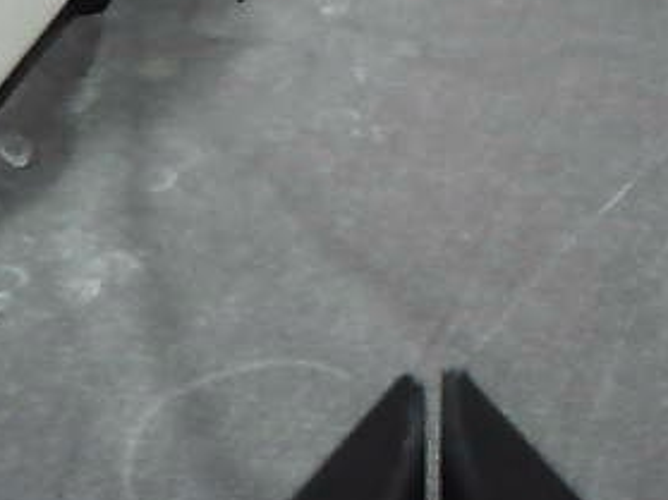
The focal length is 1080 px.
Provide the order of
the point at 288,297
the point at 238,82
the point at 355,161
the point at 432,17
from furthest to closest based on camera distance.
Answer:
the point at 432,17 > the point at 238,82 > the point at 355,161 > the point at 288,297

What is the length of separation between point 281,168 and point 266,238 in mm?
38

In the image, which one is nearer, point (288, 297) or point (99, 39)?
point (288, 297)

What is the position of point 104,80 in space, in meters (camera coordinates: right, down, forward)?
(-0.089, -0.067, 0.426)

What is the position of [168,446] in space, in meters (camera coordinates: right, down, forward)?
(-0.040, 0.048, 0.278)

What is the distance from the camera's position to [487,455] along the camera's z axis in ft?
0.329

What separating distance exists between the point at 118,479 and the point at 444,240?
0.119 meters

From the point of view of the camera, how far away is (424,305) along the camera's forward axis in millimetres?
310

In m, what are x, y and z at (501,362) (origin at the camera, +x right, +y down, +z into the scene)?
(0.045, 0.030, 0.289)

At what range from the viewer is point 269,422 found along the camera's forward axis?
0.282 metres

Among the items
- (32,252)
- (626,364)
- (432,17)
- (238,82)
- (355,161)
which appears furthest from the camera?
(432,17)

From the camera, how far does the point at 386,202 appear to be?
0.350 m

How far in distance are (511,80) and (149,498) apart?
0.704ft

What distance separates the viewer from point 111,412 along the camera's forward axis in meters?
0.289

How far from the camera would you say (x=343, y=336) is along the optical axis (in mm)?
304

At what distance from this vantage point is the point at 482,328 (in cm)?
30.0

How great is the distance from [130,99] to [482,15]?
149 mm

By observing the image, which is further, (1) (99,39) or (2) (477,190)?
(1) (99,39)

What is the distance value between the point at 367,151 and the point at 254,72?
7.4cm

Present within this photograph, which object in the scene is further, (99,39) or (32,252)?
(99,39)

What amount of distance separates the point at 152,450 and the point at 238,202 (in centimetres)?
10.3

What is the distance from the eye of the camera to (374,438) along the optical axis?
0.105 meters

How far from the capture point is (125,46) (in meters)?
0.447
